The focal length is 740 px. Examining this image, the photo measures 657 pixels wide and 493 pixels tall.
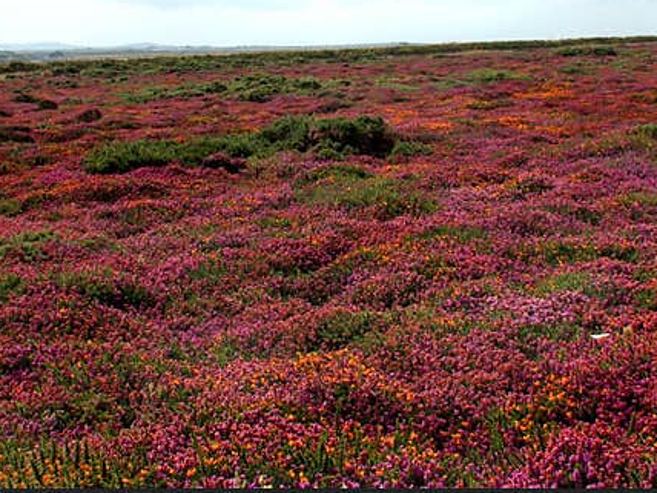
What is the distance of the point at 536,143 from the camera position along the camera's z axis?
23798mm

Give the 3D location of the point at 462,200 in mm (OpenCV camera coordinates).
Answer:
(2865, -983, 15728)

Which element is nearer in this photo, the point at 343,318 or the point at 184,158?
the point at 343,318

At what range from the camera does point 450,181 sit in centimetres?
1773

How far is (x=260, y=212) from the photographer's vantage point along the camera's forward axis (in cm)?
1566

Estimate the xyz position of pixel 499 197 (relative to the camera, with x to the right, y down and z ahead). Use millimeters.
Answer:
(3685, -1059, 15866)

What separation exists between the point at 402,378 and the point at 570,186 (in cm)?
1044

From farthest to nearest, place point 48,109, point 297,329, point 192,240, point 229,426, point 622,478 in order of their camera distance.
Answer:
point 48,109
point 192,240
point 297,329
point 229,426
point 622,478

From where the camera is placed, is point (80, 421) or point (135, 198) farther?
point (135, 198)

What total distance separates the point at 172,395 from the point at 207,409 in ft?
2.28

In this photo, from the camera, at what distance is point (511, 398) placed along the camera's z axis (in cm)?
682

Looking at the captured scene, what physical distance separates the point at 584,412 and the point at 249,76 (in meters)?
54.3

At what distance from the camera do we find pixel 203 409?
22.5ft

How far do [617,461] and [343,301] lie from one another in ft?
17.2

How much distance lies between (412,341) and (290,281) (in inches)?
125

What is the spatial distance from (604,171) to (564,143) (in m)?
5.31

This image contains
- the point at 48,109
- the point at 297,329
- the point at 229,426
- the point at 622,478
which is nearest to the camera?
the point at 622,478

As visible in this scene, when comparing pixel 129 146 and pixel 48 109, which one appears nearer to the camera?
pixel 129 146

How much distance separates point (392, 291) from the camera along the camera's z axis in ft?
33.8

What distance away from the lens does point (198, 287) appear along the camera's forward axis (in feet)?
36.0

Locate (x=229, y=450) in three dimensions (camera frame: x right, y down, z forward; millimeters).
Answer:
(-804, 1658, 6020)

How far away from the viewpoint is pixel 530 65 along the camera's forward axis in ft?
200

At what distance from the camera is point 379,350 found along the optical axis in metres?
8.21
